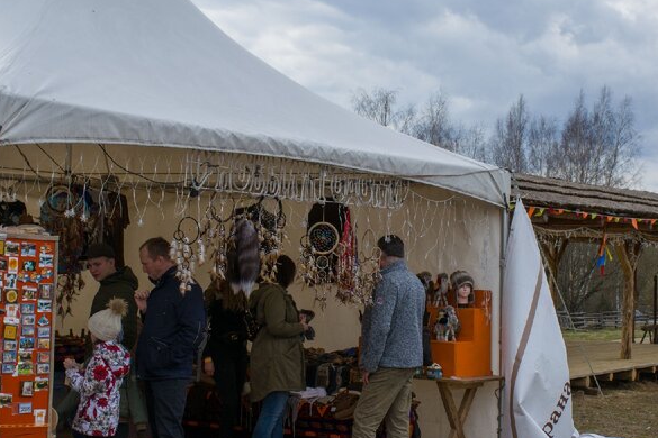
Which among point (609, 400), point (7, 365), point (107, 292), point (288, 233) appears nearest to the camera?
point (7, 365)

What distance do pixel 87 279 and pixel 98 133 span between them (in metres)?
5.00

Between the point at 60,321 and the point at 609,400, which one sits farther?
the point at 609,400

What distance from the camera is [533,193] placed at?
13.0 metres

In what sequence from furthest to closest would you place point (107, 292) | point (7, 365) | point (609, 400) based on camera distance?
point (609, 400) > point (107, 292) > point (7, 365)

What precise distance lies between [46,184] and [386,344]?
3.75 meters

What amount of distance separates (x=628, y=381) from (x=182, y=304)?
10.7 m

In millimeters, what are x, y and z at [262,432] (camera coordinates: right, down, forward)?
(-438, 1424, 7388)

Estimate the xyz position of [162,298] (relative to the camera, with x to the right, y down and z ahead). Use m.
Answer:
(-0.87, 0.42, 5.89)

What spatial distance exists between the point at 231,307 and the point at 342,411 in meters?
1.06

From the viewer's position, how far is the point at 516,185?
7.43 metres

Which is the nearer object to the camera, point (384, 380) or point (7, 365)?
point (7, 365)

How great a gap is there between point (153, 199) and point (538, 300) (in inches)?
155

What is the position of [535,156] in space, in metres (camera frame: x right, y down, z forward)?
(7.03, -2.12, 37.36)

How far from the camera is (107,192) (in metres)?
8.37

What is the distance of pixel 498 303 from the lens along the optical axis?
7244 millimetres

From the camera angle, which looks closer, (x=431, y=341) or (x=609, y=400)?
(x=431, y=341)

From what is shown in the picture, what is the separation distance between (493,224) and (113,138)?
2961 millimetres

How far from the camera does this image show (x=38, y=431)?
528cm

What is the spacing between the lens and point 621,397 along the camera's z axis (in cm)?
1384

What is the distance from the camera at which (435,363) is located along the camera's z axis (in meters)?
6.99

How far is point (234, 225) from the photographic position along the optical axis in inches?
297

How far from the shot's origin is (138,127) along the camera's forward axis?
5428 millimetres
